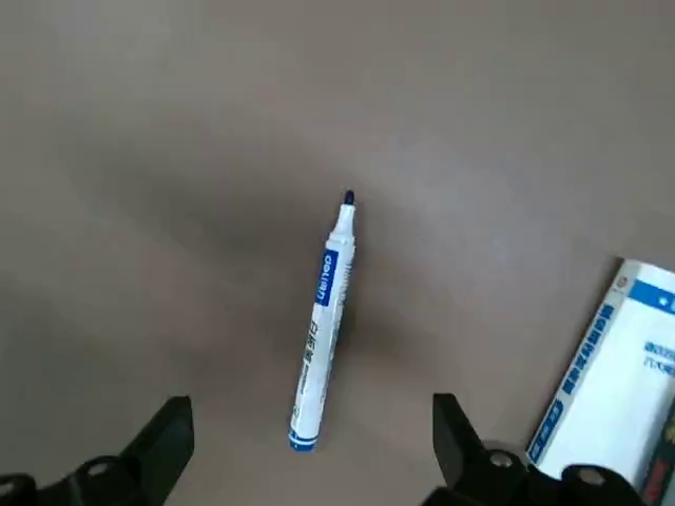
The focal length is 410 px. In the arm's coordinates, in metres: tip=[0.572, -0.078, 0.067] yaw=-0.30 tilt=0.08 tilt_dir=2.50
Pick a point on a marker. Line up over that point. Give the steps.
Marker: pixel (339, 253)
Spot straight below the gripper: (329, 353)
Offset right in the picture ~ 0.005 m
Offset up in the picture ~ 0.051 m
Picture right, in the arm's axes = (cos(yaw), sin(yaw)) = (cos(-0.30), sin(-0.30)) = (0.955, -0.296)
Picture up, in the arm's axes = (-sin(yaw), cos(yaw)) = (0.296, 0.955)
Move = offset right * picture right + offset up * picture up = 0.005 * (0.955, -0.296) + 0.051 * (0.296, 0.955) = (0.020, 0.047) m
Target = tip + move = (0.572, -0.078) + (0.020, 0.047) = (0.592, -0.031) m
Length of the move = sqrt(0.020**2 + 0.047**2) = 0.051 m
Lined up to begin with (within 0.02 m)? 0.051 >= 0.02, so no
